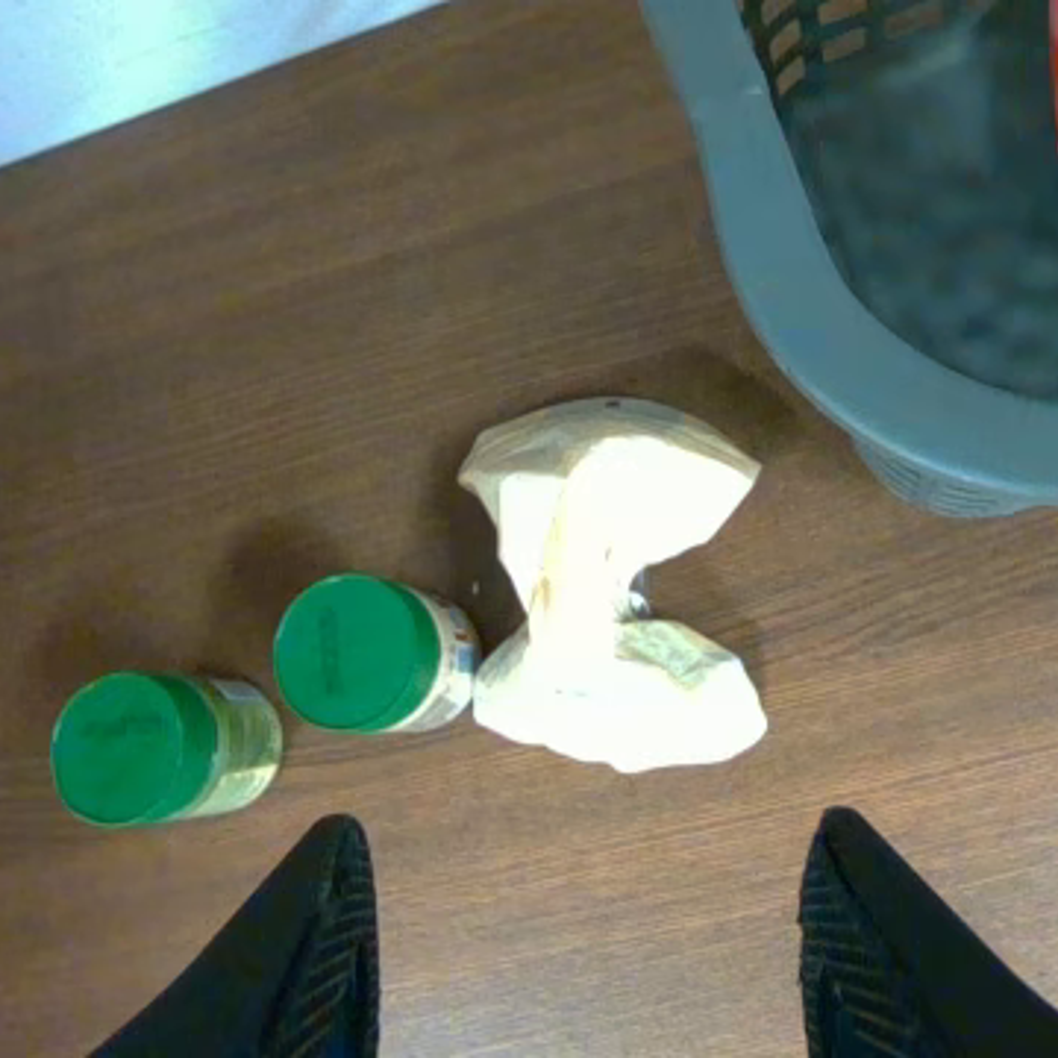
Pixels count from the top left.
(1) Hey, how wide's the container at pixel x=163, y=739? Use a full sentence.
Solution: The true width of the container at pixel x=163, y=739 is 6.3 centimeters.
